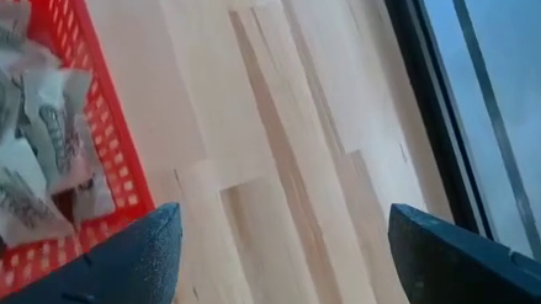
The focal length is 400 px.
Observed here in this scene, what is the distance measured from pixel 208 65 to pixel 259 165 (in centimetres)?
7.3

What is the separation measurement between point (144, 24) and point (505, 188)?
1.810 meters

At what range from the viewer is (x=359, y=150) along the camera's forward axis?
30.0 centimetres

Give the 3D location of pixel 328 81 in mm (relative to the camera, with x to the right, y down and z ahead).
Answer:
(42, -52, 296)

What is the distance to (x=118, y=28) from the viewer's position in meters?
0.234

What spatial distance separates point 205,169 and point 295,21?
0.128m

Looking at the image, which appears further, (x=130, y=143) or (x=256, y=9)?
(x=256, y=9)

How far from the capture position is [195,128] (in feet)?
0.812

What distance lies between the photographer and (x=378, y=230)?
0.981 ft

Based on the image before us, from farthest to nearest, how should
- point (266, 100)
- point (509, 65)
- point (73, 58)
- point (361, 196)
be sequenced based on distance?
point (509, 65) > point (361, 196) > point (266, 100) > point (73, 58)

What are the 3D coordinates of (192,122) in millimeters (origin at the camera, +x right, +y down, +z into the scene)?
(-49, -18, 247)

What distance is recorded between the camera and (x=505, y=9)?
182.8 centimetres

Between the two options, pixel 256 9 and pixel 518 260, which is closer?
pixel 518 260

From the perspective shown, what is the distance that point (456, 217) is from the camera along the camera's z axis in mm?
331

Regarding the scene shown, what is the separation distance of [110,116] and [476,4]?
1.935 metres

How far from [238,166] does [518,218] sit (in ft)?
5.940

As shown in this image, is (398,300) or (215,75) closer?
(215,75)

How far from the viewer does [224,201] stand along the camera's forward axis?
0.820 ft

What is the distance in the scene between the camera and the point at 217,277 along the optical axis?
0.242 meters

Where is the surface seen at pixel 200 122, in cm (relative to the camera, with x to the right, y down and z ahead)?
(-4.4, -1.9, 24.9)

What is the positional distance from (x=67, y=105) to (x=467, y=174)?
292 millimetres

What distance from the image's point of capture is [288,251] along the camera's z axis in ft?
0.869

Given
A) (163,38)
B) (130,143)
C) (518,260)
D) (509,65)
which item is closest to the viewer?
(518,260)
